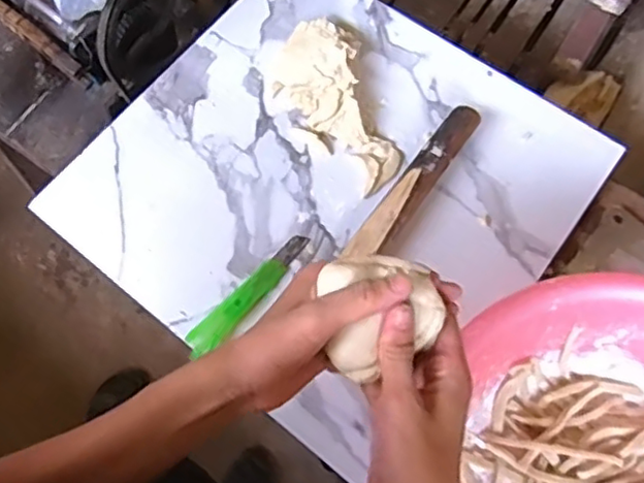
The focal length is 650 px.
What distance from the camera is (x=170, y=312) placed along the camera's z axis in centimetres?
69.4

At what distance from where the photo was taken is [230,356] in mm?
424

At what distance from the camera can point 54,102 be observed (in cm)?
100.2

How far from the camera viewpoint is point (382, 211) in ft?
2.374

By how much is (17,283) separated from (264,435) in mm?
676

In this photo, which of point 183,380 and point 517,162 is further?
point 517,162

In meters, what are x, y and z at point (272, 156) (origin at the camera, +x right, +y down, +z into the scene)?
(-0.061, -0.102, 0.764)

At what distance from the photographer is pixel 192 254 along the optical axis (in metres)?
0.719

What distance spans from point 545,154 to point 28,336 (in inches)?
45.62

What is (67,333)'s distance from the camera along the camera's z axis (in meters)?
1.442

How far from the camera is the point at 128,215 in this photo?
0.726 metres

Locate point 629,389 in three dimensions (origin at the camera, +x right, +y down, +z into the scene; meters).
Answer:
(0.303, 0.146, 0.719)

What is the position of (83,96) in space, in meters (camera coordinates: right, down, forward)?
(-0.386, -0.234, 0.997)

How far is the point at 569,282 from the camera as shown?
2.078 feet

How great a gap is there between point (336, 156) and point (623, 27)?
0.917 metres

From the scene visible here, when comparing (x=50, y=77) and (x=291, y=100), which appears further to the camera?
(x=50, y=77)

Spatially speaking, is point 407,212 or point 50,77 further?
point 50,77

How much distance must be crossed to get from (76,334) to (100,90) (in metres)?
0.669

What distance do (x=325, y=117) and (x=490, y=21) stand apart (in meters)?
0.728

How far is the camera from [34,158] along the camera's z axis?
0.990 metres

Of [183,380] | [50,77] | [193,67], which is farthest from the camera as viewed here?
[50,77]

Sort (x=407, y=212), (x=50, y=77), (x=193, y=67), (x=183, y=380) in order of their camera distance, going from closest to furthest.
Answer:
(x=183, y=380), (x=407, y=212), (x=193, y=67), (x=50, y=77)

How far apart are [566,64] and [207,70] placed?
2.478 feet
